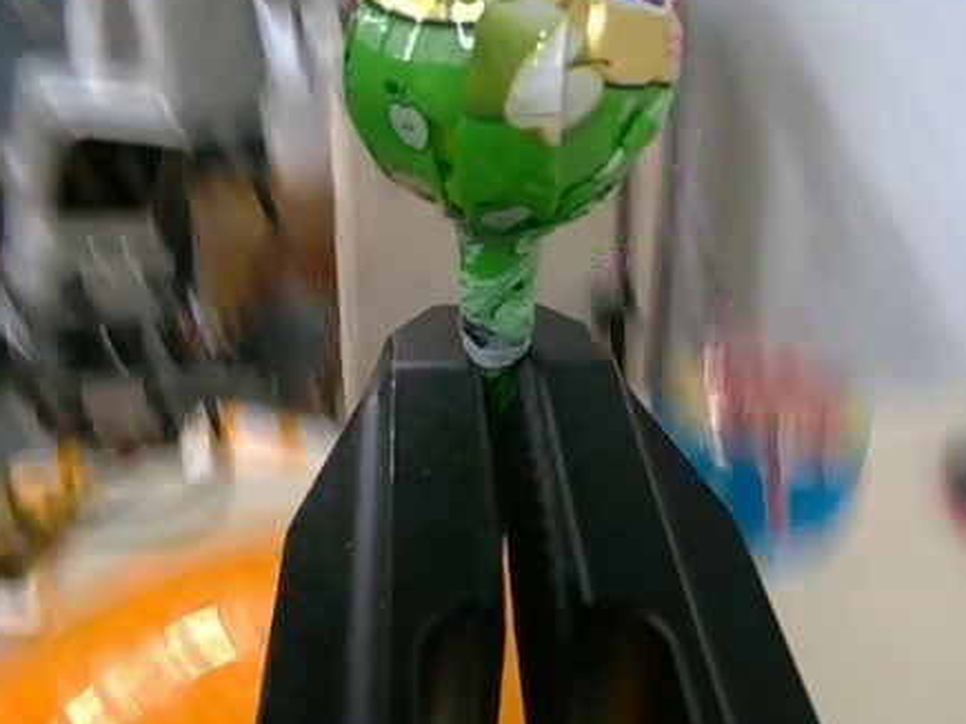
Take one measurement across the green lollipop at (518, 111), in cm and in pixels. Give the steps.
Actual size ≈ 2.8 cm
Edges: (388, 176), (682, 30)
Apparent size = √((682 - 388)² + (176 - 30)²) = 328 px
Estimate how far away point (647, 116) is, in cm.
7.3
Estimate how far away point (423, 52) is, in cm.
7.0
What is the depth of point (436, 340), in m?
0.083
